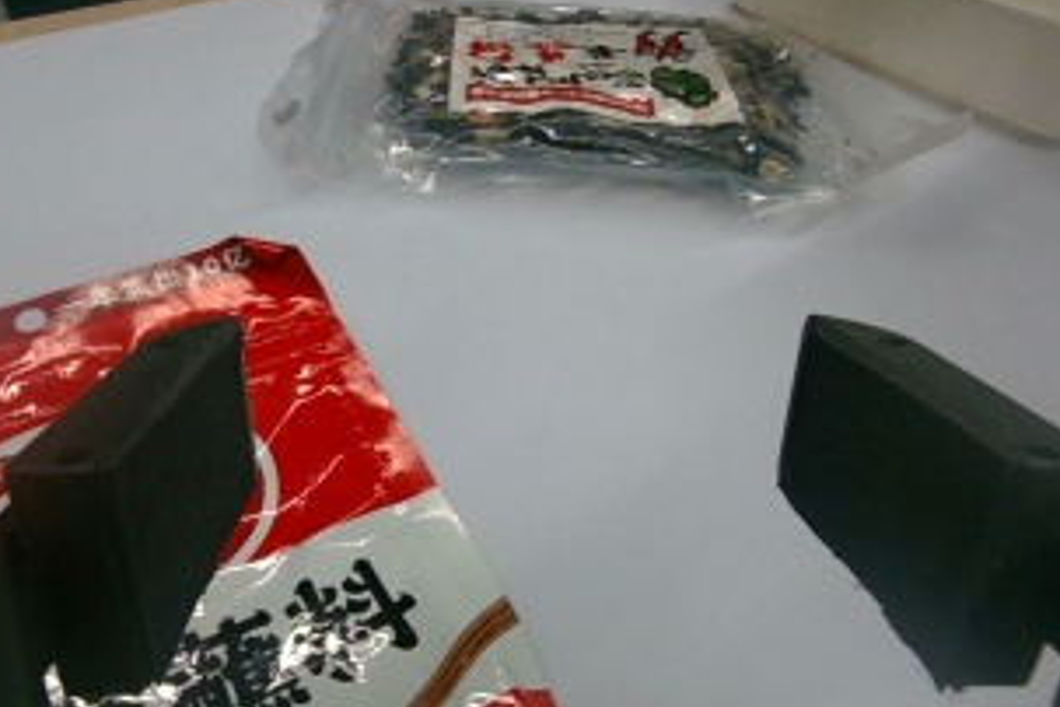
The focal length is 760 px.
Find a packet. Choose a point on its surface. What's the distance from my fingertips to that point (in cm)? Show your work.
Where the fingertips would meet: pixel (505, 366), depth ≈ 10.8 cm
Packet: pixel (460, 92), depth ≈ 31.2 cm
Forward = object depth - fingertip depth = 31.2 - 10.8 = 20.4 cm
Right of the fingertips ≈ -1.0 cm
Down from the fingertips ≈ -12.2 cm
Total distance = sqrt(forward^2 + right^2 + down^2) = sqrt(20.4^2 + (-1.0)^2 + (-12.2)^2) = 23.8 cm
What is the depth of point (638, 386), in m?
0.23
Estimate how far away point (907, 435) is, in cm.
8.4
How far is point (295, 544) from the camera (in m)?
0.18
